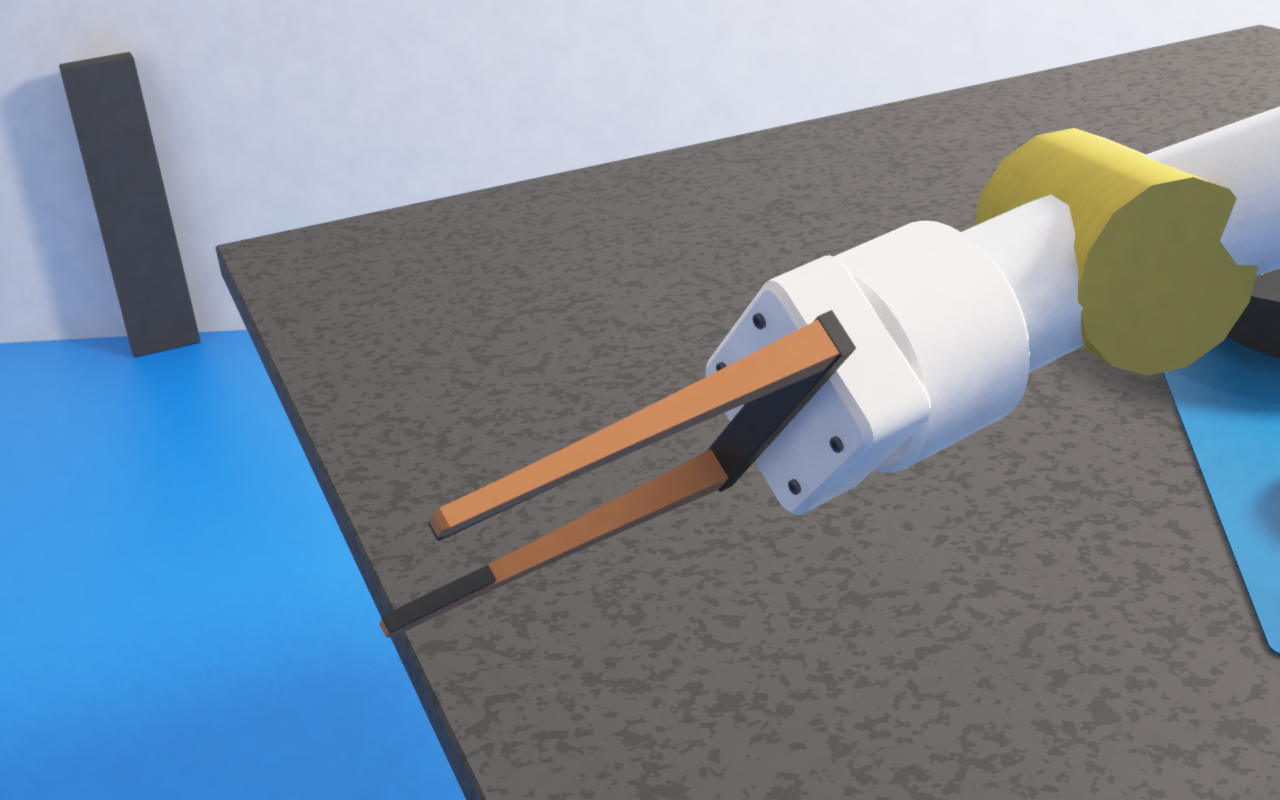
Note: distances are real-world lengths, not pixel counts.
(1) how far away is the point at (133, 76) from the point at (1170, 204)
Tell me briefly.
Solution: Roughly 3314 mm in a straight line.
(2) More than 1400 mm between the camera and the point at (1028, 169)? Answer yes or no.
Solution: No
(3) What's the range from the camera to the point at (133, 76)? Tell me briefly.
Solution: 3539 mm, roughly.
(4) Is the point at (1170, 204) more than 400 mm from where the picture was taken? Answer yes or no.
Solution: Yes
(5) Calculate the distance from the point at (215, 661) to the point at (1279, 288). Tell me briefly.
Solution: I get 1862 mm.
